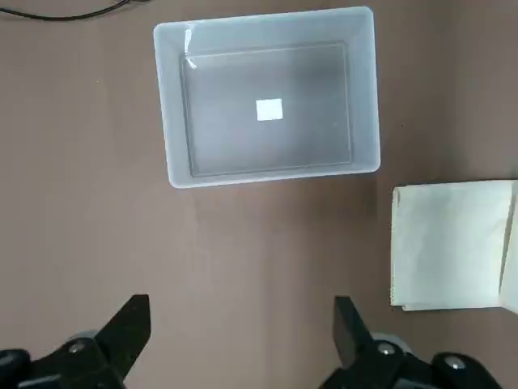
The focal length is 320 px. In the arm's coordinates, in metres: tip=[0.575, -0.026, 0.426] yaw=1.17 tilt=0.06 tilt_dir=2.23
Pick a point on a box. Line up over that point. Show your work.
Box: pixel (171, 166)
Where the gripper would land: (253, 208)
Error right in the image: about -0.124 m
Error up in the image: about 0.075 m
Image right, in the arm's axes = (cos(yaw), sin(yaw)) = (cos(1.17), sin(1.17)) = (0.390, 0.921)
Image up, in the arm's axes = (-sin(yaw), cos(yaw)) = (-0.921, 0.390)
Move = error right * image right + error up * image up = -0.124 * (0.390, 0.921) + 0.075 * (-0.921, 0.390) = (-0.117, -0.085) m
New position = tip + move = (0.575, -0.026) + (-0.117, -0.085) = (0.458, -0.111) m
Distance to move = sqrt((-0.117)^2 + (-0.085)^2) = 0.145 m
Already lined up (within 0.02 m)? 0.145 >= 0.02, so no
